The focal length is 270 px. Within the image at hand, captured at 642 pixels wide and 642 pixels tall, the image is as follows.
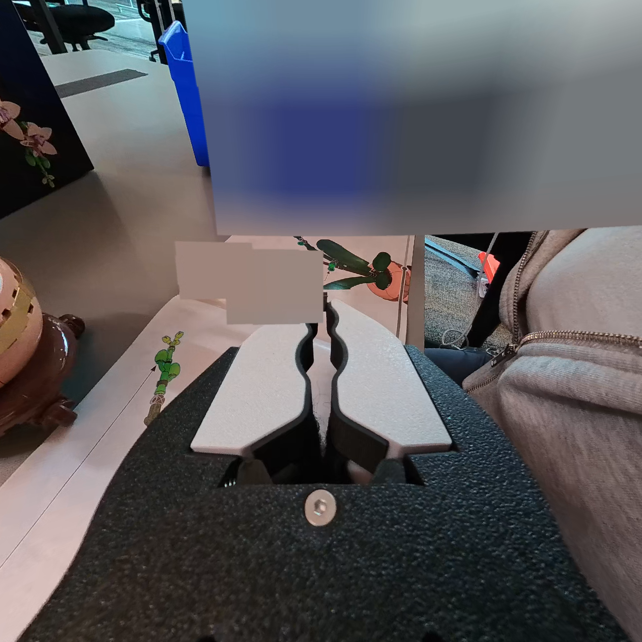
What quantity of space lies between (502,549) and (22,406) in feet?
0.61

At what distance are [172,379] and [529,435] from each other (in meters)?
0.23

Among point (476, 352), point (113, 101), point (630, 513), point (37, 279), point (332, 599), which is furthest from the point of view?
point (113, 101)

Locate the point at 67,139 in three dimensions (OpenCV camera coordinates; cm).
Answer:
(-24.8, -17.8, 26.4)

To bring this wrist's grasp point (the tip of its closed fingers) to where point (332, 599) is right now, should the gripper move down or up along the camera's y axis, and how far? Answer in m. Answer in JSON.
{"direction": "down", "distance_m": 0.050}

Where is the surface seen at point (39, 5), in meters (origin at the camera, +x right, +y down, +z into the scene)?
(-1.586, -1.779, 1.520)

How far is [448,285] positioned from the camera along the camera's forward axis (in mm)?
1373

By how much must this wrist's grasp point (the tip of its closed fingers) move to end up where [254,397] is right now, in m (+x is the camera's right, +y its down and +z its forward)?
(-0.019, 0.031, -0.068)

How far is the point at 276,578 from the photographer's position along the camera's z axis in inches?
1.65

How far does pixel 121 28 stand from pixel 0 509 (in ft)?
16.63

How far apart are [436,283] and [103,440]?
144.9 centimetres

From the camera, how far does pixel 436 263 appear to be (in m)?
1.49

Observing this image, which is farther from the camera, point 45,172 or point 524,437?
point 45,172

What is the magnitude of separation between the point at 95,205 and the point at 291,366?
300 millimetres

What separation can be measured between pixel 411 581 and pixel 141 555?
4.3 cm

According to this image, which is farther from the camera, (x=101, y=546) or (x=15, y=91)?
(x=15, y=91)

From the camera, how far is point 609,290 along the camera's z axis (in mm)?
164

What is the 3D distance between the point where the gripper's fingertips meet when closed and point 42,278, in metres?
0.21

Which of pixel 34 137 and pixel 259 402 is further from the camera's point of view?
pixel 34 137

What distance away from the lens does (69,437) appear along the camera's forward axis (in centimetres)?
13.9

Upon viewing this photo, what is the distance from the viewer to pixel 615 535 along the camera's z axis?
0.385 feet

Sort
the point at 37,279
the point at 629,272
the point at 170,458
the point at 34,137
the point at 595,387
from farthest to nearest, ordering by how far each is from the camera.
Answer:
the point at 34,137 > the point at 37,279 > the point at 629,272 > the point at 595,387 > the point at 170,458

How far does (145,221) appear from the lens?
25.7 cm

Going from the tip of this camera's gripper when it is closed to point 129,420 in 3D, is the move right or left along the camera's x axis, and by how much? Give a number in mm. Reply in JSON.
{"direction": "left", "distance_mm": 105}

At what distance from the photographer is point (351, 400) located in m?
0.07

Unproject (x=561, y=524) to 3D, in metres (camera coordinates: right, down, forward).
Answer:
(0.132, 0.112, 0.148)

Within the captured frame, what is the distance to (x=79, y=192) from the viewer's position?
0.890 feet
